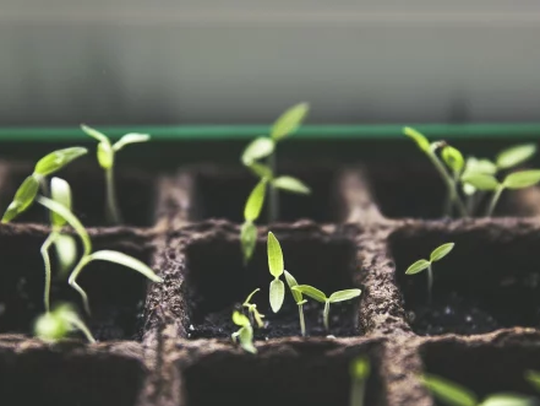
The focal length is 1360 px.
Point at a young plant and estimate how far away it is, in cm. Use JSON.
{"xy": [476, 405], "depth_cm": 29.2}
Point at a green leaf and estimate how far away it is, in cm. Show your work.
Position in the image: (125, 263)
Opposite edges: (93, 253), (161, 279)
Apparent span = sqrt((161 - 93)^2 + (279 - 253)^2) = 73 px
Real span: about 1.6 cm
Depth = focal length * real span / apparent span = 1360 * 1.6 / 73 = 29.8 cm
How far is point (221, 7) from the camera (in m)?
0.37
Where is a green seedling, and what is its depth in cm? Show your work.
Position in the image: (58, 238)
Opposite edges: (48, 312), (63, 180)
Apparent span = sqrt((63 - 48)^2 + (312 - 180)^2) = 133 px
Real span: about 3.0 cm
Depth = focal length * real span / apparent span = 1360 * 3.0 / 133 = 30.7 cm
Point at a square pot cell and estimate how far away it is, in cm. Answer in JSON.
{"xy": [481, 281], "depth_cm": 35.9}
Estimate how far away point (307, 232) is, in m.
0.35
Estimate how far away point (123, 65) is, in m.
0.38
